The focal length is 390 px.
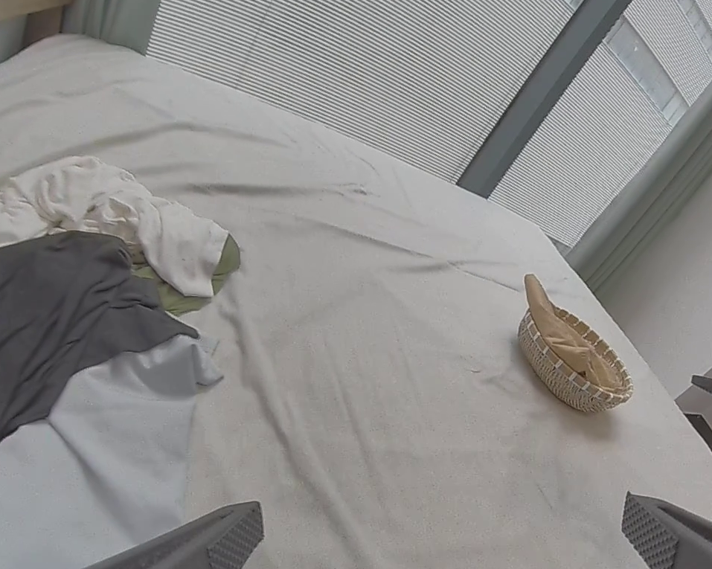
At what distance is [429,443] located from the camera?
1.468ft

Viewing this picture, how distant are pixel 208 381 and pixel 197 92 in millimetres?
872

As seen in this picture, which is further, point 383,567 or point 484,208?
point 484,208

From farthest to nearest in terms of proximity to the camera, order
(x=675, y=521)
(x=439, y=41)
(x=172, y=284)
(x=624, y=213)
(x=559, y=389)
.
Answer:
(x=624, y=213) > (x=439, y=41) > (x=559, y=389) > (x=172, y=284) > (x=675, y=521)

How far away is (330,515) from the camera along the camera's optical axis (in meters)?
0.330

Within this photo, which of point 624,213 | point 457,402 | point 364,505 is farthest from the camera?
point 624,213

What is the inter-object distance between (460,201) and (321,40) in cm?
72.8

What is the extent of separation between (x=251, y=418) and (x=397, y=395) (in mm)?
195

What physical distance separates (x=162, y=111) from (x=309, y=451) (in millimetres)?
769

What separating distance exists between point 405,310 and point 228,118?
665 mm

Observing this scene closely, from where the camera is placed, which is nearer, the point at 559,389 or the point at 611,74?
the point at 559,389

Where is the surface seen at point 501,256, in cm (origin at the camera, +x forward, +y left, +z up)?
(106.5, -41.8, 8.5)

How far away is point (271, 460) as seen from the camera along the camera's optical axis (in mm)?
355

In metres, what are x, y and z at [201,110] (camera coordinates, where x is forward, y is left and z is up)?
(0.873, 0.378, 0.412)

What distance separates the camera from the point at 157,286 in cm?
43.4

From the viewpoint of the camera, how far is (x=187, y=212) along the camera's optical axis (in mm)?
511

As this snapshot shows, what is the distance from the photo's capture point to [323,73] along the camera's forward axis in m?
1.253

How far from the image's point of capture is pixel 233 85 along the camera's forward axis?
1.215 meters

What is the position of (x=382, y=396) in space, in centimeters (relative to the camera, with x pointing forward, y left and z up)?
(47.7, -3.2, -14.2)

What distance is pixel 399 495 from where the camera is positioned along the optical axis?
37.6 cm

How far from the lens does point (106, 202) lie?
42.2cm

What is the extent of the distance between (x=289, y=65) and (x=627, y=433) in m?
1.437

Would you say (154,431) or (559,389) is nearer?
(154,431)
